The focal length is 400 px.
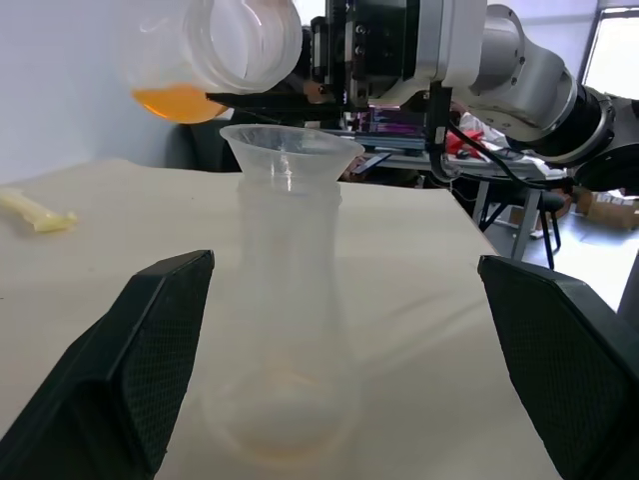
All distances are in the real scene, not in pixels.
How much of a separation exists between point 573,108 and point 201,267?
28.8 cm

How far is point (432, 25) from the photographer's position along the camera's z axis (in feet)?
0.552

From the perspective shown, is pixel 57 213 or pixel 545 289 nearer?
pixel 545 289

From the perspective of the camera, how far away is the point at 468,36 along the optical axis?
16.7cm

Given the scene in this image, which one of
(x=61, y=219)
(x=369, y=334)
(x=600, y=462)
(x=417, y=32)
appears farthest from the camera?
(x=61, y=219)

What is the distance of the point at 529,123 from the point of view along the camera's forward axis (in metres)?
0.268

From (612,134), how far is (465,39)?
19.3 cm

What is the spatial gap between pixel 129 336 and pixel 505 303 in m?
0.077

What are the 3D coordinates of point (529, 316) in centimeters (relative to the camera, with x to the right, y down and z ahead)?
(4.2, 1.5, 7.8)

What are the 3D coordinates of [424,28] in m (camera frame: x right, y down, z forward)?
(0.046, -0.093, 0.170)

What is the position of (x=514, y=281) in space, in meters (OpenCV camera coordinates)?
(0.042, 0.008, 0.084)

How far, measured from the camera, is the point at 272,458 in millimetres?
176

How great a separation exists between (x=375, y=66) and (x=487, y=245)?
0.366 metres

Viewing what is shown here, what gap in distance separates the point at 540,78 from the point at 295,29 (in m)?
0.166

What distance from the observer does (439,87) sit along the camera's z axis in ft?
0.595

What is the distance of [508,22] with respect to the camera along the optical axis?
230mm

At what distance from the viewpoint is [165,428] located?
7.2 centimetres

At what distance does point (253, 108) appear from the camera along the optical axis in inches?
7.96

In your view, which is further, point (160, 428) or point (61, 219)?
point (61, 219)

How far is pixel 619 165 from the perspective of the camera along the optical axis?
0.293 metres

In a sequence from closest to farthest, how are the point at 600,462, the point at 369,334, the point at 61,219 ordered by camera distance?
the point at 600,462 → the point at 369,334 → the point at 61,219

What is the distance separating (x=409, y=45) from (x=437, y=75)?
1.8 centimetres
